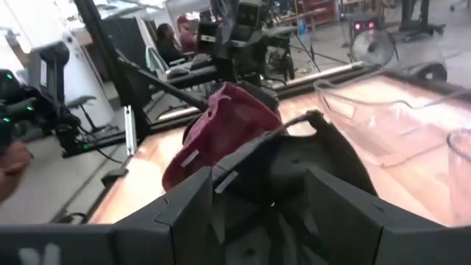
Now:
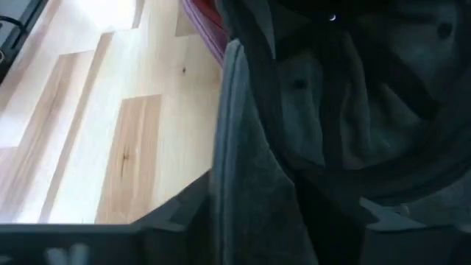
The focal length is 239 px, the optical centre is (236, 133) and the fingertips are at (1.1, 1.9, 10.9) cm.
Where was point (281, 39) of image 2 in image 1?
[235, 225]
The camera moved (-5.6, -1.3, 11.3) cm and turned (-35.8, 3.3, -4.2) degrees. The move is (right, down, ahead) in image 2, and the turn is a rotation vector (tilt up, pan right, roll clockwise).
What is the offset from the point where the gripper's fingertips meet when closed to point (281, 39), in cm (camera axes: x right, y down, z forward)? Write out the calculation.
In image 1: (235, 225)
Lens distortion: small
With the camera's turn undone = (235, 225) rotated by (35.8, -3.3, 4.2) degrees = (220, 69)
Shift in x = 220 - 281 = -61 px
Pixels from centre = 220 - 236 = -16 px
Depth = (focal length × move right - pixels from centre × move ahead) / shift = (239 × (-5.6) - (-16) × 11.3) / (-61) = (-1338.4 - (-180.8)) / (-61) = -1157.6 / (-61) = 19.0 cm
Right of the camera = (x - centre x) × depth / focal length = (281 - 236) × 19.0 / 239 = 3.6 cm
Down from the camera = (y - centre y) × depth / focal length = (39 - 133) × 19.0 / 239 = -7.5 cm
Offset = (right, down, depth) - fingertips = (3.6, -7.5, 19.0) - (1.1, 1.9, 10.9) = (2.5, -9.4, 8.1) cm
Would the fingertips close on that exact spot? no
